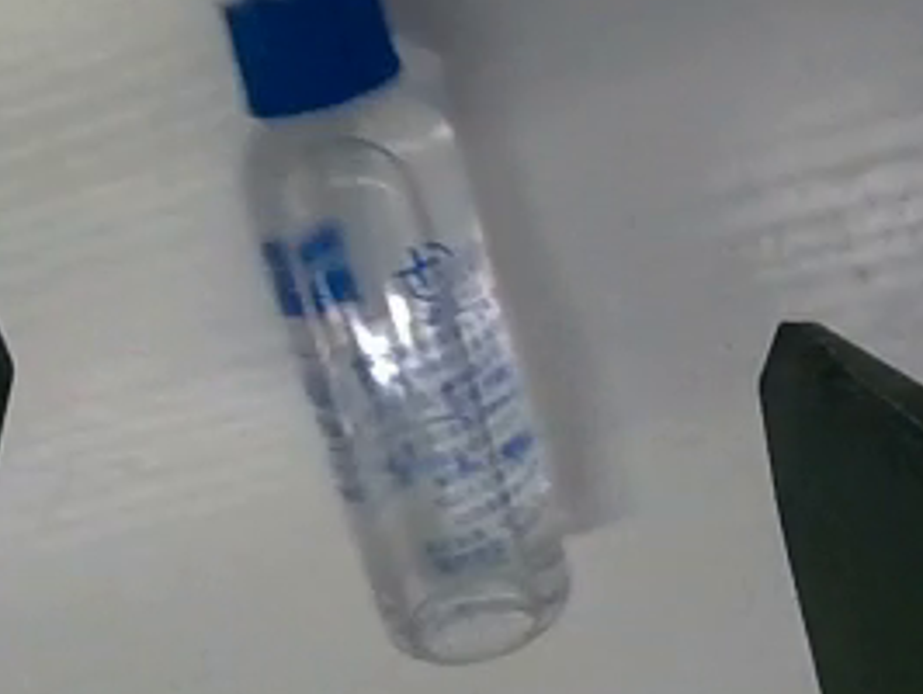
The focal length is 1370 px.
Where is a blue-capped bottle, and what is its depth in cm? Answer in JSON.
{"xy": [355, 178], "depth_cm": 19.3}
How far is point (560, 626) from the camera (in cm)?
24.3
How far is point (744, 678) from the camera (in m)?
0.25
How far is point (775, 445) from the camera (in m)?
0.14
